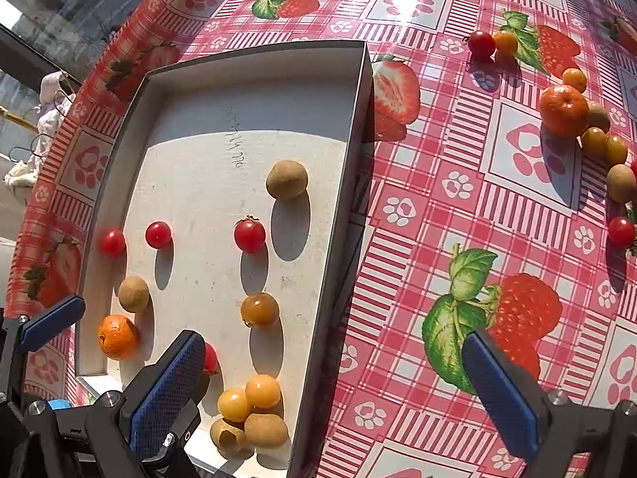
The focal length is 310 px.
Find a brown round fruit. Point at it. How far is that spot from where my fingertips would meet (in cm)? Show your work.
Where the fingertips would meet: pixel (334, 330), depth ≈ 12.9 cm
Brown round fruit: pixel (288, 179), depth ≈ 17.5 cm
Forward = object depth - fingertip depth = 17.5 - 12.9 = 4.6 cm
Right of the fingertips ≈ -2.6 cm
Down from the fingertips ≈ -7.6 cm
Total distance = √(forward² + right² + down²) = √(4.6² + (-2.6)² + (-7.6)²) = 9.3 cm
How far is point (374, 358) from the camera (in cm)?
16.8
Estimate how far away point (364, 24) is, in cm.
21.5
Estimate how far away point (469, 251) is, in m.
0.167
